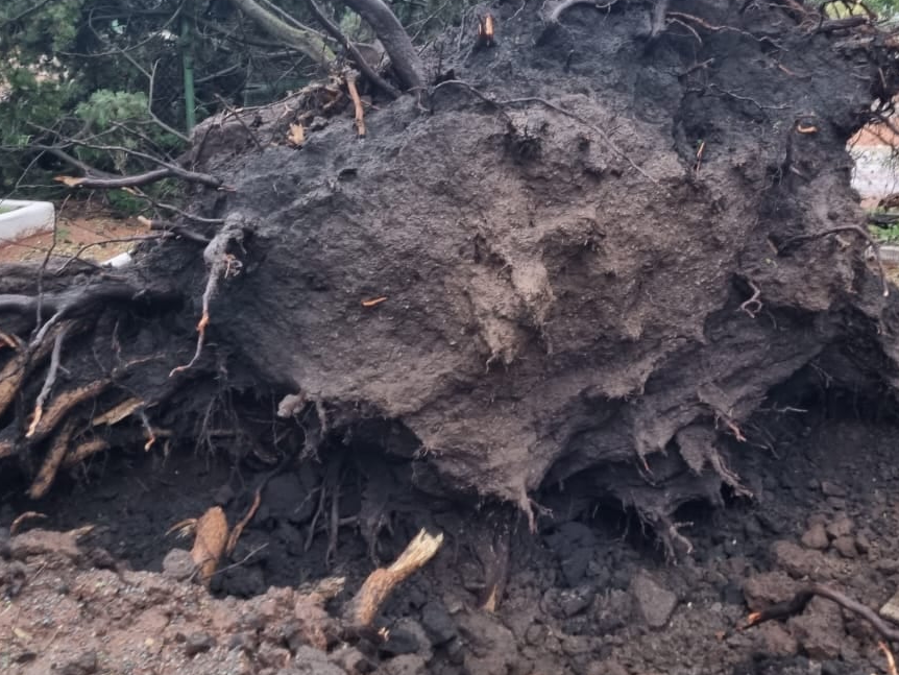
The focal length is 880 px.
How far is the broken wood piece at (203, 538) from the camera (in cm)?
298.4
